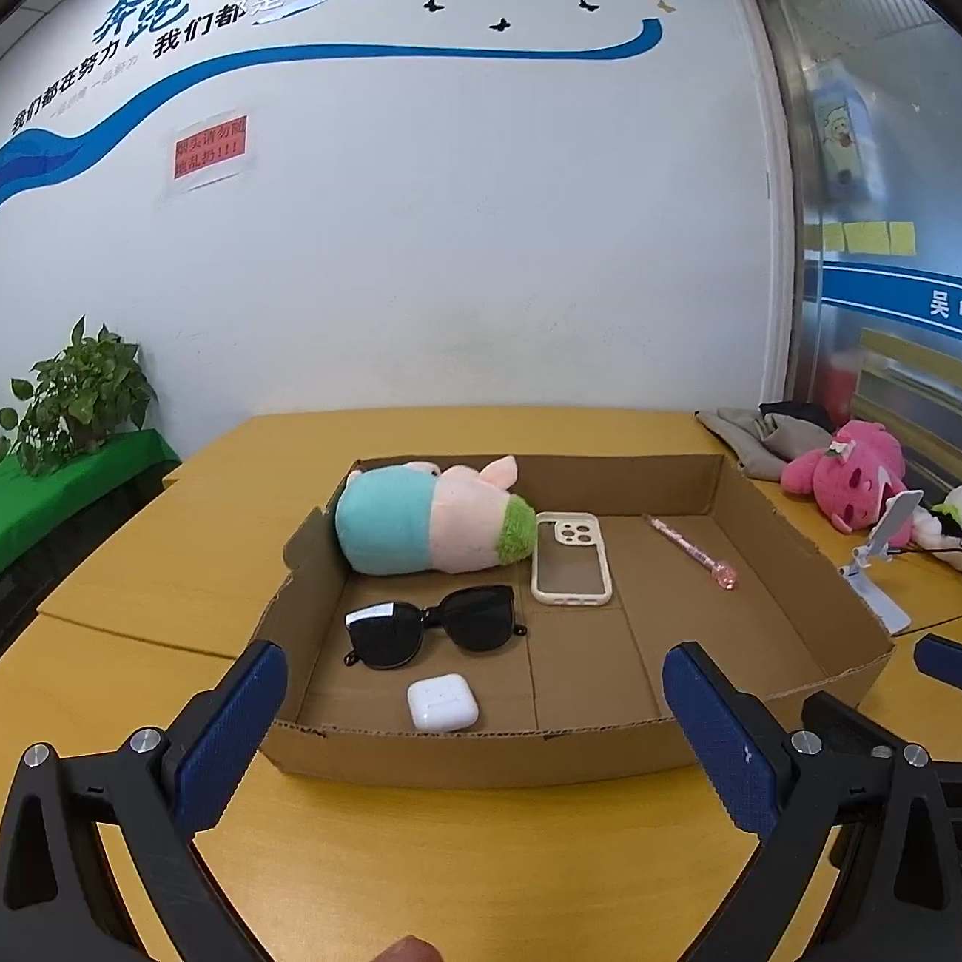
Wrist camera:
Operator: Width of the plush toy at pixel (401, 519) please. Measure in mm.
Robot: My estimate is 103 millimetres.
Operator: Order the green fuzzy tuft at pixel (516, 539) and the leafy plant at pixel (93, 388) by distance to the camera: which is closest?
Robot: The green fuzzy tuft is in front.
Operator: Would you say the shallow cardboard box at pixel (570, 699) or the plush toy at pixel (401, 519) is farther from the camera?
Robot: The plush toy is more distant.
